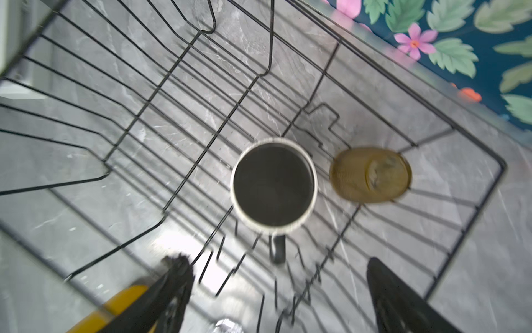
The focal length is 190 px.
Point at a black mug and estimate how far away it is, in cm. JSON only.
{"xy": [274, 177], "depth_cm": 16.8}
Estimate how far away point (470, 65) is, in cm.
28.4
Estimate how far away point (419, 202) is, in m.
0.294
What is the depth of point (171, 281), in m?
0.077
